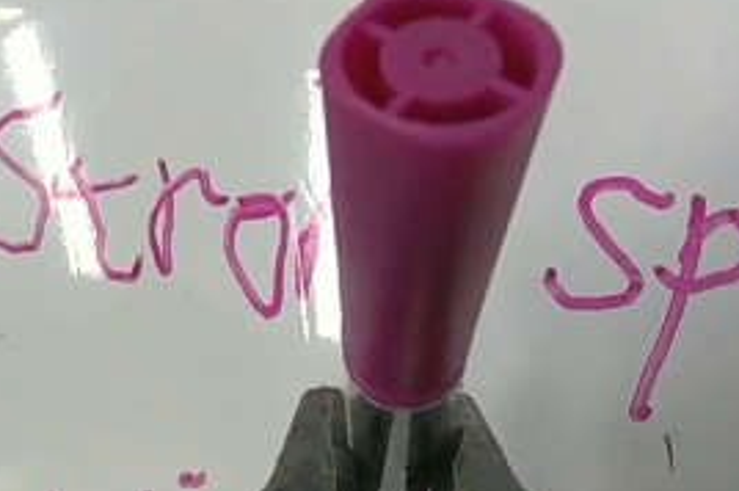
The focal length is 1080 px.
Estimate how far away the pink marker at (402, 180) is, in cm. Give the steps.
Real size ≈ 1.2 cm
Opposite edges: (330, 157), (511, 216)
Size in the image = √((511 − 330)² + (216 − 157)²) = 190 px
Depth = focal length × real size / size in the image = 1080 × 1.2 / 190 = 6.8 cm
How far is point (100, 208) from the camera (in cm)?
20.7
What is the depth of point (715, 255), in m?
0.174
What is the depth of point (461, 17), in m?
0.059
